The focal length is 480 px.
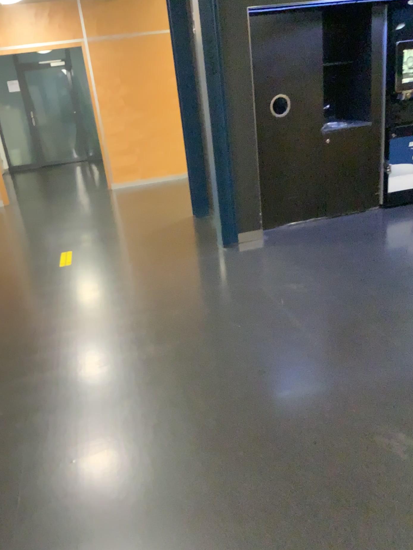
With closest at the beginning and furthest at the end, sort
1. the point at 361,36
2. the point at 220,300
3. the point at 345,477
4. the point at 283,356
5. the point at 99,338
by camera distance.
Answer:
1. the point at 345,477
2. the point at 283,356
3. the point at 99,338
4. the point at 220,300
5. the point at 361,36

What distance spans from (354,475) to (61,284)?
2765mm

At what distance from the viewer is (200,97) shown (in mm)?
3879

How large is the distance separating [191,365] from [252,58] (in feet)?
8.71

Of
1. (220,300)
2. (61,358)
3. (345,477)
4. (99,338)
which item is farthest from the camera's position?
(220,300)

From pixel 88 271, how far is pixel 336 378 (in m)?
2.44

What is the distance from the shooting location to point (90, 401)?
2.38m

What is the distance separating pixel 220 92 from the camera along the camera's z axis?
12.8ft

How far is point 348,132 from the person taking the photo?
177 inches

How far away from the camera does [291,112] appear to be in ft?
14.0

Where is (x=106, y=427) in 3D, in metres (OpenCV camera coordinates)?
(-0.45, 0.69, 2.18)

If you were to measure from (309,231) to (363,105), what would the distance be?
4.31ft

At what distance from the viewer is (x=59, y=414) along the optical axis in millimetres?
2307

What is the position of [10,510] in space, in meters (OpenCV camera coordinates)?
(-0.74, 0.89, 1.81)

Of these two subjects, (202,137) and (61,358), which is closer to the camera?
(61,358)

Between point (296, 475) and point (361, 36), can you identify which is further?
point (361, 36)

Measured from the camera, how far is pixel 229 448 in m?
1.98

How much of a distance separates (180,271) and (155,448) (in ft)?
6.44

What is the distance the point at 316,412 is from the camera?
2.12 meters

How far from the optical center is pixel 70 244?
479 cm

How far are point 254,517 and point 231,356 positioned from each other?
1041mm

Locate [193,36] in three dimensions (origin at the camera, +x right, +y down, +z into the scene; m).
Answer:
(-0.10, -1.87, 3.73)
